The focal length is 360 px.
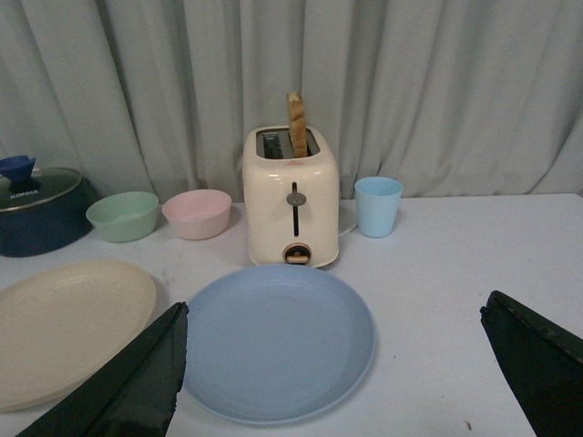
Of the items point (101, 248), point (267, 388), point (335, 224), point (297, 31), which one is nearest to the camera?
point (267, 388)

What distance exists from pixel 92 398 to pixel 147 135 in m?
0.646

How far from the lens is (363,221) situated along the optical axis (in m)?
0.603

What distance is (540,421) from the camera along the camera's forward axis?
0.263 feet

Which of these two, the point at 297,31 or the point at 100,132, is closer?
the point at 297,31

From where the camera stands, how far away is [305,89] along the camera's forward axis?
23.10 inches

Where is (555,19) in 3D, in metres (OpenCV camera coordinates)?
(0.399, -0.308, 0.545)

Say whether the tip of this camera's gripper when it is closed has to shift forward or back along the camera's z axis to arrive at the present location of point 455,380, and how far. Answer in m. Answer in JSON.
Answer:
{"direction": "forward", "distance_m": 0.276}

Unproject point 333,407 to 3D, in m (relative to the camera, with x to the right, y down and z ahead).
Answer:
(0.041, 0.180, 0.353)

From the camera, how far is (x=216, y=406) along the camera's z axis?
34.3 centimetres

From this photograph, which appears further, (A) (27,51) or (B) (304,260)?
(A) (27,51)

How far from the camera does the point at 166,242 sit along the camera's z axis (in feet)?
2.017

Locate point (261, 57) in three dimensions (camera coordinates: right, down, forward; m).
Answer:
(-0.047, -0.260, 0.567)

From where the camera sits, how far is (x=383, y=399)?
36.0 centimetres

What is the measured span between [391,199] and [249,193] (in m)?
0.230

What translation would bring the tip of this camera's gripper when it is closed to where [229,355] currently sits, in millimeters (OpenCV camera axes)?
(-78, 126, 304)

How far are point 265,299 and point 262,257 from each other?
2.50 inches

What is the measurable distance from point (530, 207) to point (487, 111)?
209mm

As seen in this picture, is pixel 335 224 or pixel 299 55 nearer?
pixel 335 224

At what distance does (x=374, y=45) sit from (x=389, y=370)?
1.561 ft

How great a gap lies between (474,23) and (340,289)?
1.508 feet

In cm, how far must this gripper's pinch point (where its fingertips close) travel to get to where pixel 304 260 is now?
39.9

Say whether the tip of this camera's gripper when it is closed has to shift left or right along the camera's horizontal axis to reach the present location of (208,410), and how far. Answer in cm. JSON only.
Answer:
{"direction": "left", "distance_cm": 8.4}

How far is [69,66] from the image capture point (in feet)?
1.842

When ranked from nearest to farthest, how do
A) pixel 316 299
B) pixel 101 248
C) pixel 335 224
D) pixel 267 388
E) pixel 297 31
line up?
1. pixel 267 388
2. pixel 316 299
3. pixel 335 224
4. pixel 297 31
5. pixel 101 248

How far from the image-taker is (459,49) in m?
0.573

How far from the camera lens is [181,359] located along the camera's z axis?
0.318 feet
